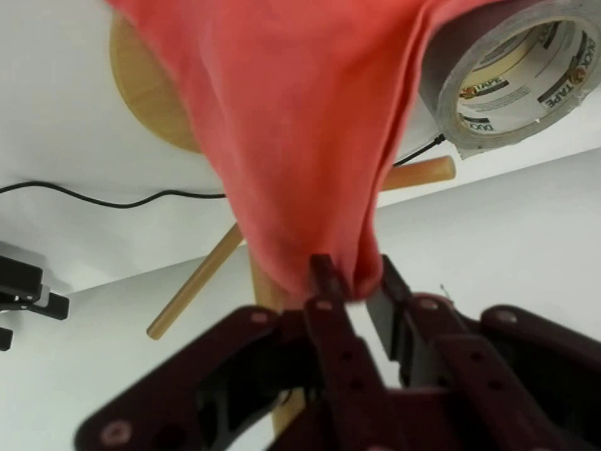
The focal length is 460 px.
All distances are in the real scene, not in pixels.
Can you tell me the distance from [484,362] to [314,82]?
0.376 ft

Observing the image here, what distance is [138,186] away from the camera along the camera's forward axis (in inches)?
14.69

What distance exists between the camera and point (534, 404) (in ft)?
0.28

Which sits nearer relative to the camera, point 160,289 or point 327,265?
point 327,265

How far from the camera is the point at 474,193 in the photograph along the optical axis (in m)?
0.53

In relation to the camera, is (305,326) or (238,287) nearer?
(305,326)

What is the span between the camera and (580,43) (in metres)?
0.28

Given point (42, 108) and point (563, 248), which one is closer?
point (42, 108)

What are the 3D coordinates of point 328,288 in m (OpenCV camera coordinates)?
(0.008, 0.019, 0.140)

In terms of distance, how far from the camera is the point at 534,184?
533 mm

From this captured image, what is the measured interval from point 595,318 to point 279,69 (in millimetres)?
500

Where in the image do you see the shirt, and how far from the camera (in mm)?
[299,126], 172 mm

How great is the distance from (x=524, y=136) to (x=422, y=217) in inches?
8.13

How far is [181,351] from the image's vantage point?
10.5 centimetres

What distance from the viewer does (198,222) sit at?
16.87 inches

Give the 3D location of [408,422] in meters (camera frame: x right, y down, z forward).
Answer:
(0.020, 0.037, 0.088)

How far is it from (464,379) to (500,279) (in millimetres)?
470

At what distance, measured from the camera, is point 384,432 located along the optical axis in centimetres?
7.5
